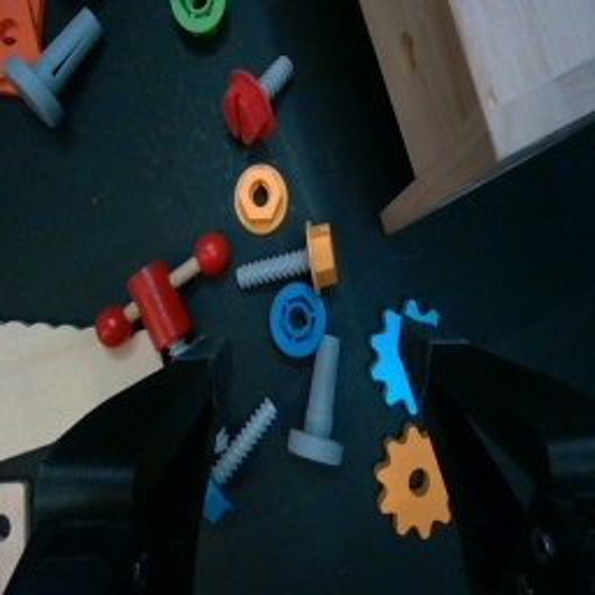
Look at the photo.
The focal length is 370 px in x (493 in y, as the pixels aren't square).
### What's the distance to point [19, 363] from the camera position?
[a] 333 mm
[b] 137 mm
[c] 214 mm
c

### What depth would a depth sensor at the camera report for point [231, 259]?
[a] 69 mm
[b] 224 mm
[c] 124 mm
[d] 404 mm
b

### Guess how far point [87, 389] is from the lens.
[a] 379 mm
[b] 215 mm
b

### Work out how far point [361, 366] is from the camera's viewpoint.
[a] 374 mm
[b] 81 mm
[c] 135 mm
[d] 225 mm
d

